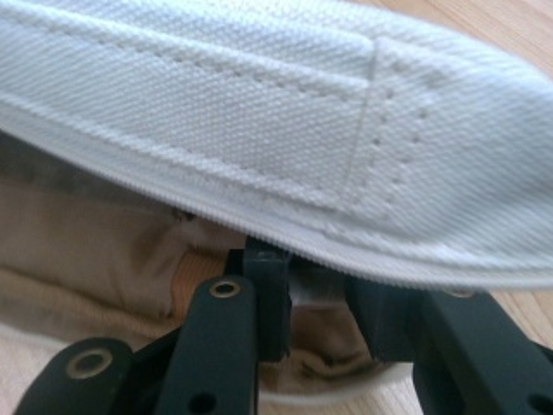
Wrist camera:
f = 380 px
1. Estimate the distance between the camera and the surface at x=83, y=258. A rough figure will do.
The depth is 0.13 metres.
2. Is the surface at x=35, y=372 farther from the camera than the surface at x=16, y=76? Write 1 for yes and 0 for no.
1
3. Which is more close to camera, the surface at x=158, y=147 or the surface at x=182, y=253?
The nearer one is the surface at x=158, y=147.
4. What's the distance from my viewpoint to the surface at x=365, y=184? A rough figure will do.
It's 0.05 metres away.
5. Estimate how far the surface at x=365, y=184 lies from the surface at x=35, y=372 in the physical scene. A rough figure will do.
That's roughly 0.13 metres.
6. Report the depth value at the surface at x=455, y=253. A rough figure will do.
Estimated at 0.05 metres.
7. Please estimate how far the surface at x=182, y=253 lies from the surface at x=83, y=258. A rough figure will do.
Close to 0.05 metres.
8. If you stretched a string from the surface at x=16, y=76 straight to the surface at x=455, y=253, how long would it be? A rough figure will do.
About 0.08 metres.
